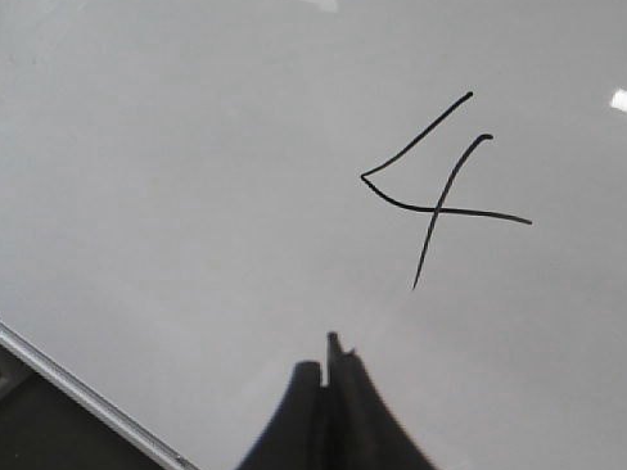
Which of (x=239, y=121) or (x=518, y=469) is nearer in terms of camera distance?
(x=518, y=469)

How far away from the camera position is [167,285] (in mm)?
460

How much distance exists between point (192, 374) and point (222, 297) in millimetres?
66

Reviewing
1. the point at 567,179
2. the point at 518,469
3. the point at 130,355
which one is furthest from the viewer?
the point at 130,355

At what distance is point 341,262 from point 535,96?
5.81 inches

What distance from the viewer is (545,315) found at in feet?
1.121

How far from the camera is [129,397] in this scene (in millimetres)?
489

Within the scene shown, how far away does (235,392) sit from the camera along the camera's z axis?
44.3cm

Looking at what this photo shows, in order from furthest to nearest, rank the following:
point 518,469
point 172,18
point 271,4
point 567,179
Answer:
point 172,18, point 271,4, point 518,469, point 567,179

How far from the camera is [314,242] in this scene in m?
0.402

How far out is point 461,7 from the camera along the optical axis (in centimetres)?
34.2

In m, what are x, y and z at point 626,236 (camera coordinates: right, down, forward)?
(0.157, 0.001, 0.319)

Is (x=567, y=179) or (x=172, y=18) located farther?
(x=172, y=18)

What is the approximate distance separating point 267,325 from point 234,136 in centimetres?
12.8

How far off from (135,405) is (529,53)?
37.0cm

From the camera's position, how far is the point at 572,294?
1.096 ft

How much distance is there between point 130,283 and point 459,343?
0.249m

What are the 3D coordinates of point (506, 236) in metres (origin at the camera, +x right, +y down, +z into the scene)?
(0.106, 0.001, 0.346)

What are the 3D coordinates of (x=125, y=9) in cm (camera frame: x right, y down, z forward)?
(-13.4, -16.0, 45.4)

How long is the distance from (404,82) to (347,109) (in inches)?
1.51

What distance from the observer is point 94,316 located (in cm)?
49.7

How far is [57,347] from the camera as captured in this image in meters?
0.520
